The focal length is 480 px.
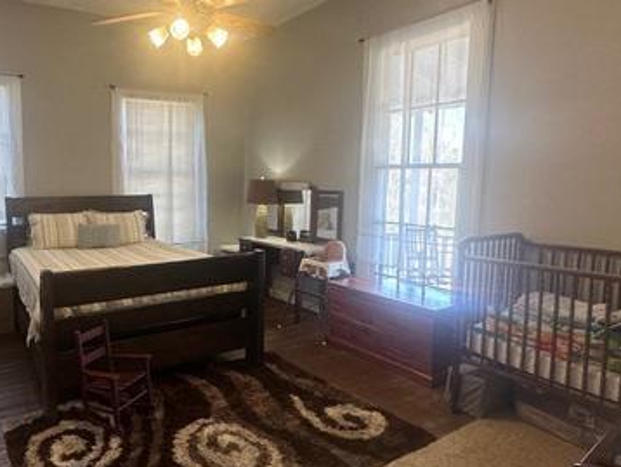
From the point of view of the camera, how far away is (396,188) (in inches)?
167

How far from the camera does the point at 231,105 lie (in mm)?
5455

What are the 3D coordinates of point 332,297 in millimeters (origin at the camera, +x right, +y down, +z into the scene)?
(133, 503, 3951)

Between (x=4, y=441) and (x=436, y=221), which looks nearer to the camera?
(x=4, y=441)

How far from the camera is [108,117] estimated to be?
454cm

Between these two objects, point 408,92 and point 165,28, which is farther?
point 408,92

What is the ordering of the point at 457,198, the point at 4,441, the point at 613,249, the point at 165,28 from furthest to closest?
the point at 457,198 → the point at 613,249 → the point at 165,28 → the point at 4,441

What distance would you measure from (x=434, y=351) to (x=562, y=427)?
2.49ft

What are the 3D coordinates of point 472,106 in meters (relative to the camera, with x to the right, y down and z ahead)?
(1.08, -0.89, 3.62)

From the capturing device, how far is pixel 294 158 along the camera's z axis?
5081 mm

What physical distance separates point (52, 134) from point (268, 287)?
8.83 feet

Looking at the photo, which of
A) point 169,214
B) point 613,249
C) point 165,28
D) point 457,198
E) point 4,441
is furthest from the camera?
point 169,214

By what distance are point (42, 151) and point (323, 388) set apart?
129 inches

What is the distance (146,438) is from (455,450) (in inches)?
60.5

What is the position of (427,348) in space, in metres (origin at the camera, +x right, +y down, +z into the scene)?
(0.71, 0.74, 3.36)

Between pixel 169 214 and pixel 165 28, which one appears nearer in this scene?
pixel 165 28

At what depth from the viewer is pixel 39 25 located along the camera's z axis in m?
4.03

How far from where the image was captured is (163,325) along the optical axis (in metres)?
2.97

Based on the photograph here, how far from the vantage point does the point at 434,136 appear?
3.94 m

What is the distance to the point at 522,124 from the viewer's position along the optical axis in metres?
3.44

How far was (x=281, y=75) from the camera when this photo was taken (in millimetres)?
5148

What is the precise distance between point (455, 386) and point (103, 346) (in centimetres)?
204

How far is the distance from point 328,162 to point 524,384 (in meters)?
2.58
